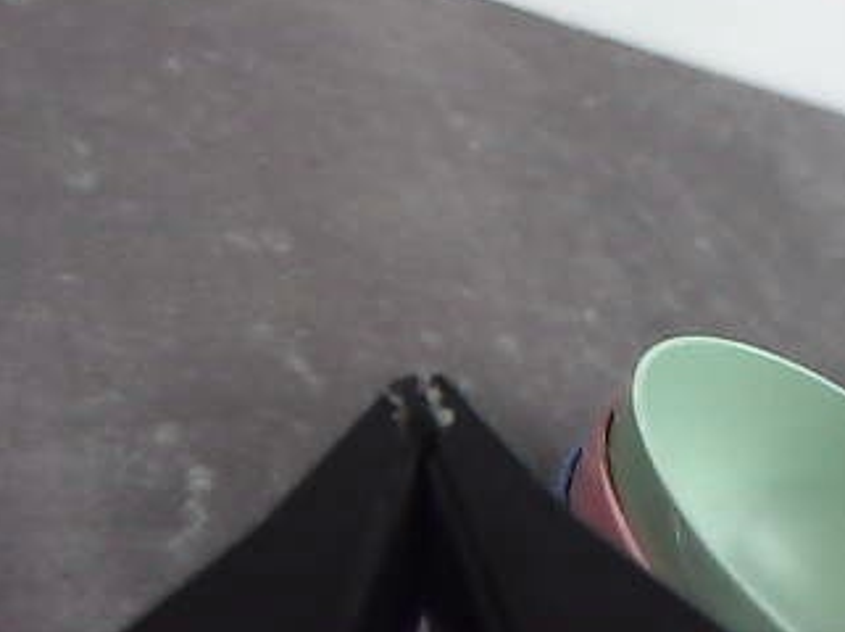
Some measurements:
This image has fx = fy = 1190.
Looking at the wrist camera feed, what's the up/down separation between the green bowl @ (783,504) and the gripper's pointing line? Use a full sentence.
In the end effector frame, the vertical misalignment between the approach axis and the green bowl is 18.3 centimeters down.
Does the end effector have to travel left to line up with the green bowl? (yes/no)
no
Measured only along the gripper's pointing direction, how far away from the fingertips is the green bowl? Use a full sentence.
For the fingertips to be even with the green bowl, the arm must advance 23.8 centimeters.
